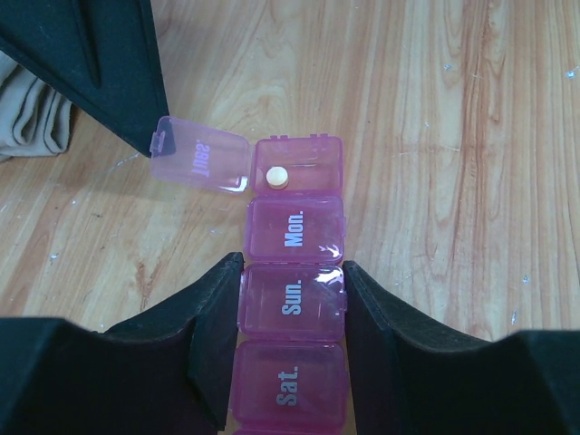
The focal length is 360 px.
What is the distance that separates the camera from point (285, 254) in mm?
135

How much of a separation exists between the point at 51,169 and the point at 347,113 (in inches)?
6.45

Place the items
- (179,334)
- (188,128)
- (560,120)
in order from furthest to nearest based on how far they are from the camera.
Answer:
(560,120), (188,128), (179,334)

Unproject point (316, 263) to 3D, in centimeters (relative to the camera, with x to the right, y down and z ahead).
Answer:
(0.8, 1.6, 13.5)

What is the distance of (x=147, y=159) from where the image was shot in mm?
187

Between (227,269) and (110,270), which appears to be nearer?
(227,269)

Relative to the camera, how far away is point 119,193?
0.596ft

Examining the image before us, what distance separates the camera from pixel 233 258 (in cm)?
13.8

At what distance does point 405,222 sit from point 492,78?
0.093 metres

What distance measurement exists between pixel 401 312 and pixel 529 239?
9.6 centimetres

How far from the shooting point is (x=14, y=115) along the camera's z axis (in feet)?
0.574

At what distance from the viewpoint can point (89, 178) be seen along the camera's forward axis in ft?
0.615

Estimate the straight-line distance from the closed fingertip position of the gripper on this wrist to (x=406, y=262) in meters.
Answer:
0.049

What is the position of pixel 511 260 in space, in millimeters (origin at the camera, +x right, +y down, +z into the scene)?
(91, 17, 147)

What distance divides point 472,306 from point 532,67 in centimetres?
12.9

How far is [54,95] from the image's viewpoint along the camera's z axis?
0.625 ft

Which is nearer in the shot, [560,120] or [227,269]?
[227,269]

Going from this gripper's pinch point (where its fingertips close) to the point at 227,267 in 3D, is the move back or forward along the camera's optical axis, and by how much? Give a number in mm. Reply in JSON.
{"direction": "back", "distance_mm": 24}

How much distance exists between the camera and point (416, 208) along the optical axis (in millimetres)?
160

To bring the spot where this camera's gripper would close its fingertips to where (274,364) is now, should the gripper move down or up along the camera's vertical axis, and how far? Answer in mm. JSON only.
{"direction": "down", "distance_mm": 31}

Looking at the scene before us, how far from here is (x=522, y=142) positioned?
0.165 m

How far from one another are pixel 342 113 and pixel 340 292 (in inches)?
3.86

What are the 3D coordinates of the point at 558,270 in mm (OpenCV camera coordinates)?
(108, 20, 144)

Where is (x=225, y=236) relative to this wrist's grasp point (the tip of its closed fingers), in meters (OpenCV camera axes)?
(-0.032, -0.011, 0.017)

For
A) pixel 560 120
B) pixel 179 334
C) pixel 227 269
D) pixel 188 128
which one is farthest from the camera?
pixel 560 120

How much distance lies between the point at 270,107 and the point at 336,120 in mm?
37
